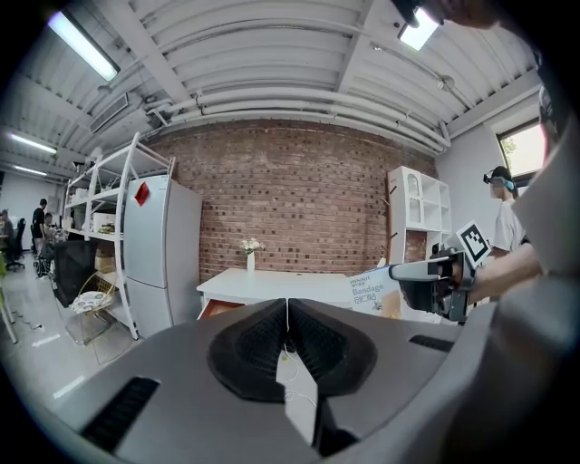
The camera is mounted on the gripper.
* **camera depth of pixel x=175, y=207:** 0.9 metres
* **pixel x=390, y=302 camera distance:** 0.2 metres
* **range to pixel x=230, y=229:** 1.4 metres
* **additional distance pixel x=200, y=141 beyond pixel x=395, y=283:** 1.2 metres
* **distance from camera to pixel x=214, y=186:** 1.4 metres
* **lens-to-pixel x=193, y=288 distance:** 1.2 metres
